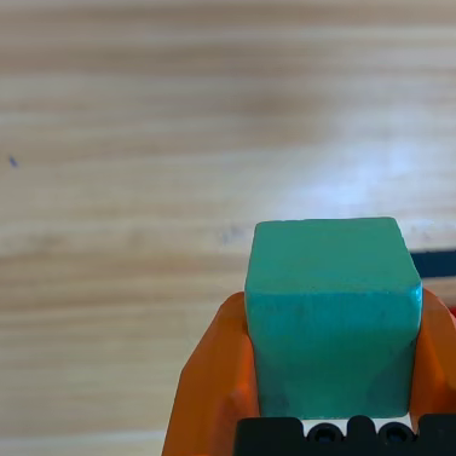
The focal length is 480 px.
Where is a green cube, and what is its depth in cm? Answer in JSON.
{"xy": [333, 286], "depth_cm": 11.3}
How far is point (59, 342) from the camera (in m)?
0.304
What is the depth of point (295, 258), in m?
0.123
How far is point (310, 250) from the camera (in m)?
0.126
